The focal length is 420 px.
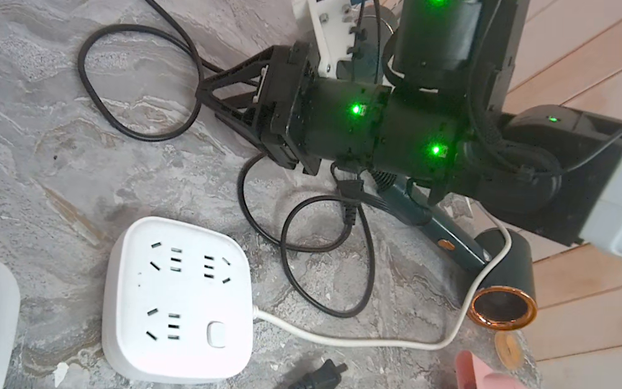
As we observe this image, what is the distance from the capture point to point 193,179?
1.106ft

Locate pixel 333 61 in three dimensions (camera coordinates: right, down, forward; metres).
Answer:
(0.015, -0.099, 0.357)

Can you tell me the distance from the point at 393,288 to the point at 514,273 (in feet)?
0.533

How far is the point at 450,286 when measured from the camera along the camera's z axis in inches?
21.38

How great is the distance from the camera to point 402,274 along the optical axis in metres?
0.483

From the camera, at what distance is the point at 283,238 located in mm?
365

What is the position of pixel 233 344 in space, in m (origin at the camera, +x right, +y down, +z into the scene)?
(-0.052, 0.093, 0.262)

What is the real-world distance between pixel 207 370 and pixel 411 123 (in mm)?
196

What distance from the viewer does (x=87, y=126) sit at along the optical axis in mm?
291

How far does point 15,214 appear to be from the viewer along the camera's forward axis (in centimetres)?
23.2

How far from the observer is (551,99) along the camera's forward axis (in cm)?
66.6

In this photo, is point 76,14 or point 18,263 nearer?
point 18,263

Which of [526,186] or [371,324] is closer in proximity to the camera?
[526,186]

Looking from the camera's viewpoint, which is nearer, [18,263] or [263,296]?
[18,263]

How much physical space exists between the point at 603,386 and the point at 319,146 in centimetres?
59.5

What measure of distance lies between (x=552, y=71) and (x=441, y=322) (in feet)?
1.280

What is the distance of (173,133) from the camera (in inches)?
13.01
